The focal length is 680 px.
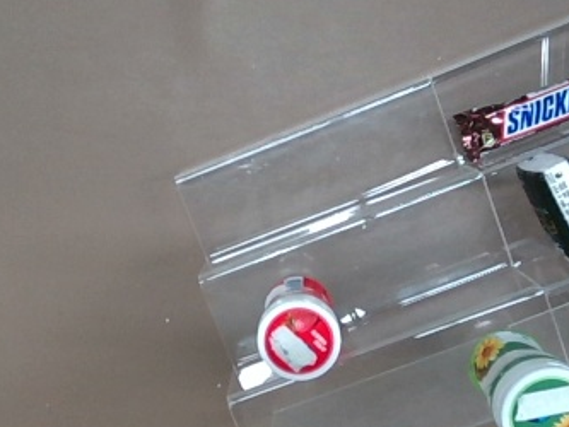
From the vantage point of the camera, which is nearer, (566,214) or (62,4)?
(566,214)

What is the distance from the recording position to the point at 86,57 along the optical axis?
57.1cm

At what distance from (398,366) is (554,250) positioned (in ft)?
0.53

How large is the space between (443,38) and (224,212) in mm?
231

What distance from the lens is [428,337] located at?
0.58m

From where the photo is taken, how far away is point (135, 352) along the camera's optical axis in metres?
0.60

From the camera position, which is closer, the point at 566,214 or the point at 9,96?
the point at 566,214

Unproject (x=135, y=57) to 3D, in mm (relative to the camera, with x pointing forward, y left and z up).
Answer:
(570, 125, 131)

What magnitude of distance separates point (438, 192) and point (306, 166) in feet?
0.36

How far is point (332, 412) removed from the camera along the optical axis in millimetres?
557

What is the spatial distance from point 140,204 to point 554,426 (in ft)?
1.22

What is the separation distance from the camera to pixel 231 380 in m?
0.60

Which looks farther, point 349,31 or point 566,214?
point 349,31

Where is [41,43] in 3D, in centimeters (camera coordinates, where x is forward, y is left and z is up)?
(57.2, 20.4, 14.3)

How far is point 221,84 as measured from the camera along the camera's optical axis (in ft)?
1.87

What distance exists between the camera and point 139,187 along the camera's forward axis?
0.58 metres

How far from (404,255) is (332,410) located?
0.14 metres

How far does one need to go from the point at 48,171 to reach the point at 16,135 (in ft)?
0.13

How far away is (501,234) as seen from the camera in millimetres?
577

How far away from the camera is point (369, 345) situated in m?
0.58

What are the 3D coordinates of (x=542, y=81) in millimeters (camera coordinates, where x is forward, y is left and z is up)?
(560, -210, 108)
